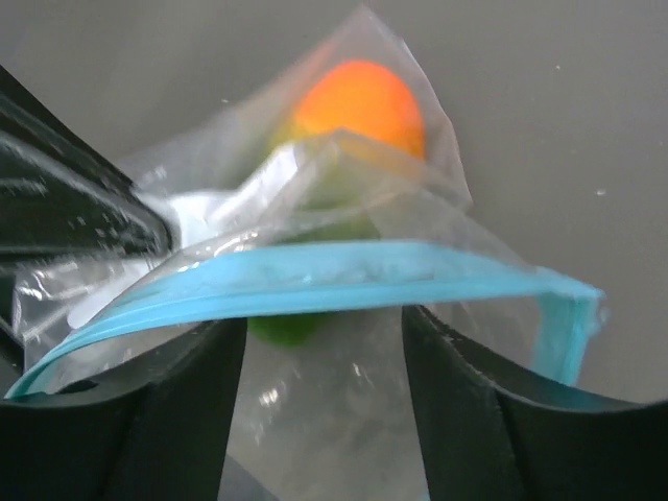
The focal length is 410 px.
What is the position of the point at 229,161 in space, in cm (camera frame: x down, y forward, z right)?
(-5.0, 22.1, -5.7)

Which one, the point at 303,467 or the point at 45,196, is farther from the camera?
the point at 303,467

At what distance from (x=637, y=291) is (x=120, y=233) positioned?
0.199 metres

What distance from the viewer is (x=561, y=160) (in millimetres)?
188

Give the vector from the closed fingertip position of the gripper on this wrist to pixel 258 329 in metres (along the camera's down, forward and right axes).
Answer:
(0.016, 0.045, -0.032)

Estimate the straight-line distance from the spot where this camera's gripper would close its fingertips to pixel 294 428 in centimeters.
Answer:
7.1

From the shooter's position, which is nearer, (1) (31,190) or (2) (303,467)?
(1) (31,190)

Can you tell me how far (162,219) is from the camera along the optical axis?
0.127 metres

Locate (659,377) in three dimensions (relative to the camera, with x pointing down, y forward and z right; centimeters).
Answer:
(4.9, 16.2, 13.0)

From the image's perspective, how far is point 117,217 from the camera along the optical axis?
12.0 centimetres

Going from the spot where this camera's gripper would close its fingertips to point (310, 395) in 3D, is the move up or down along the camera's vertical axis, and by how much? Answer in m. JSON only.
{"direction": "down", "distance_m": 0.044}

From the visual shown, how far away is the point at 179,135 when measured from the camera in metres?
0.231

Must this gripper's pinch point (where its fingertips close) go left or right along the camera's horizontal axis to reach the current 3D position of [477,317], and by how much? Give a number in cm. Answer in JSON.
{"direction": "right", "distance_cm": 6.7}

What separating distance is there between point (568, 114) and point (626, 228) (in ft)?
0.195

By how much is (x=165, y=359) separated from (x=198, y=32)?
0.738 ft

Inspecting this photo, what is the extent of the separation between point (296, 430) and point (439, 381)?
0.106 meters

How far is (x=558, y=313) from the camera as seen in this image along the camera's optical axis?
17.1 cm

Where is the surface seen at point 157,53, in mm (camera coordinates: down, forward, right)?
(-123, 248, -108)

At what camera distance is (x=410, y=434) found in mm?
175

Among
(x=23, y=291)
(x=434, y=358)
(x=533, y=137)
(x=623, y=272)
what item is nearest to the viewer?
(x=434, y=358)

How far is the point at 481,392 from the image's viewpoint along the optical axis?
7.5 cm

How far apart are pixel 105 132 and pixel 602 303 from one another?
0.276m

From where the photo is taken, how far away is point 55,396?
6.7 cm

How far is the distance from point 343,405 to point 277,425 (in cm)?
3.3

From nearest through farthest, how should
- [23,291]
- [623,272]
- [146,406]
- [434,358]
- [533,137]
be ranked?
[146,406] < [434,358] < [623,272] < [533,137] < [23,291]

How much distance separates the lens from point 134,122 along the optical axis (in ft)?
0.786

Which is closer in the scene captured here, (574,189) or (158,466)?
(158,466)
